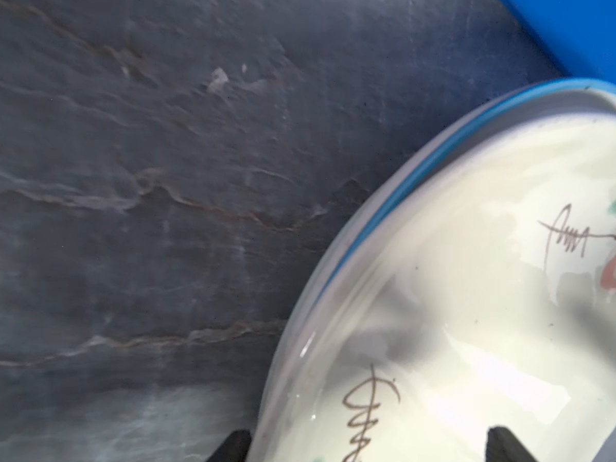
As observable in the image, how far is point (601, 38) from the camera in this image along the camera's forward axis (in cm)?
10.5

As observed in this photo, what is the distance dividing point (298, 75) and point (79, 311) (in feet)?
0.266

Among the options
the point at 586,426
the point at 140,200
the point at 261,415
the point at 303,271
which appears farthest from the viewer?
the point at 586,426

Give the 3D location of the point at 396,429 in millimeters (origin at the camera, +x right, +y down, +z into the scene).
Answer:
(29, 60, 107)

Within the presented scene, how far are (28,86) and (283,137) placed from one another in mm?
54

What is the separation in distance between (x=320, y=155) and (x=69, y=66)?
60mm

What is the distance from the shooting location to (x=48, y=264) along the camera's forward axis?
93 mm

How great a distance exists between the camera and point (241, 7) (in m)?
0.092

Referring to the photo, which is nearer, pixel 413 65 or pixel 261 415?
pixel 261 415

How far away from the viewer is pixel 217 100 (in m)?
0.096

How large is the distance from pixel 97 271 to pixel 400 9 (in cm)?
10.9

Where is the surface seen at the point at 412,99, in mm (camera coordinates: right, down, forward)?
(36, -42, 117)

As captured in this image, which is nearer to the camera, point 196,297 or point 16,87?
point 16,87

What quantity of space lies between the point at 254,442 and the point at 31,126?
7.8cm

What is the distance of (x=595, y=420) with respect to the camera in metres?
0.153

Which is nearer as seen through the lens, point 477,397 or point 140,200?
point 140,200

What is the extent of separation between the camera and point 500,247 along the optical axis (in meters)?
0.098

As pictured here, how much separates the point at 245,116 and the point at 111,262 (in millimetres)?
49

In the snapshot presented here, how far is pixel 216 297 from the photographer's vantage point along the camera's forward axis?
11.0 cm

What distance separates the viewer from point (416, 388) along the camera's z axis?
0.351 feet

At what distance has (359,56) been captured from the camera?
10.6 cm

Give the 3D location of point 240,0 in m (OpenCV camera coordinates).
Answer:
(-0.015, -0.052, 0.091)

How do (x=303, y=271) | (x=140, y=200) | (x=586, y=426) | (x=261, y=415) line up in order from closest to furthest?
(x=261, y=415), (x=140, y=200), (x=303, y=271), (x=586, y=426)
